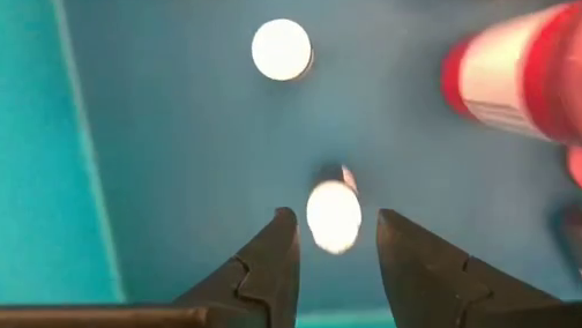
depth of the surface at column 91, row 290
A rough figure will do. Its depth is about 16cm.
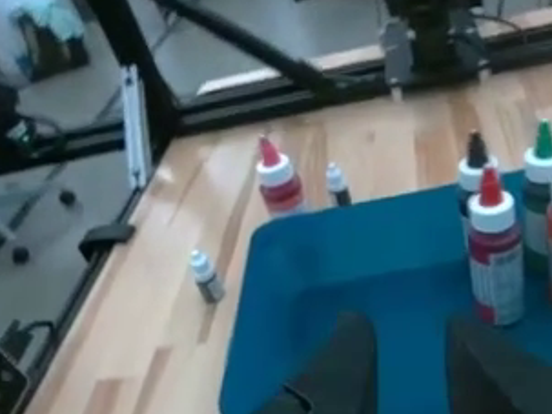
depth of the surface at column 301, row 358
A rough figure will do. Its depth is about 43cm.
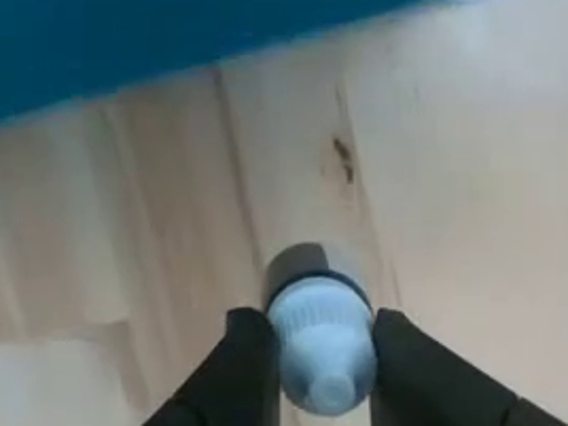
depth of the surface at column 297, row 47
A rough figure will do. Its depth is about 15cm.
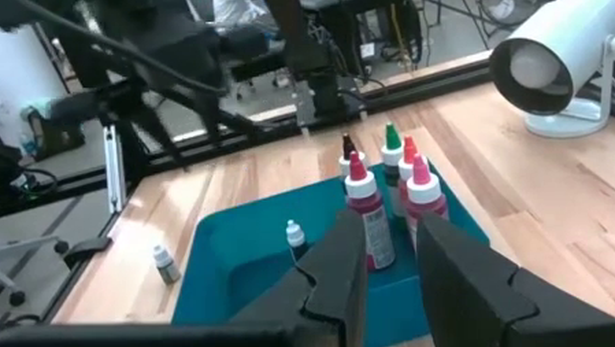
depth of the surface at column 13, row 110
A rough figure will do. Its depth is about 390cm.
